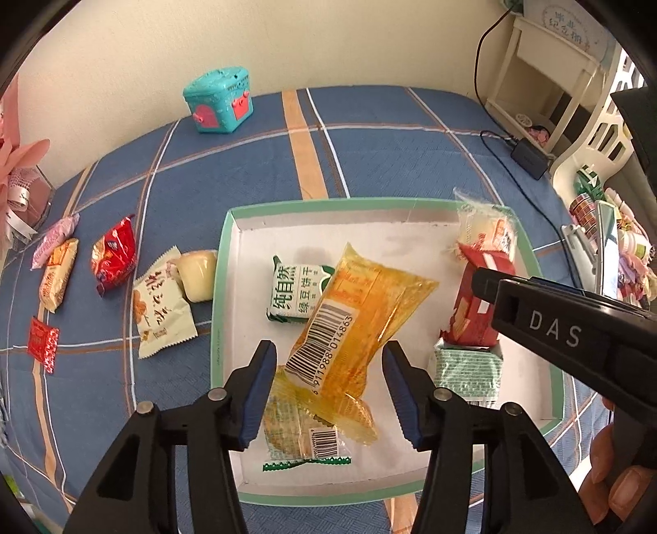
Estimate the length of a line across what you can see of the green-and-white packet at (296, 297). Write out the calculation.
Real size ≈ 4.2 cm
Opposite edges: (291, 322), (303, 264)
Size in pixels = √((303 − 291)² + (322 − 264)²) = 59 px
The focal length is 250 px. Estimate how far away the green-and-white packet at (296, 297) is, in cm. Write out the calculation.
Depth = focal length × real size ÷ size in pixels = 250 × 4.2 ÷ 59 = 17.8 cm
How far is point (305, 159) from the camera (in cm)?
26.1
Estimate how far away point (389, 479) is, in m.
0.14
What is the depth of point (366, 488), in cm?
13.7
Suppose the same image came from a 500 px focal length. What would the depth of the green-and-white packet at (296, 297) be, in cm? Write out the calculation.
Depth = focal length × real size ÷ size in pixels = 500 × 4.2 ÷ 59 = 35.6 cm
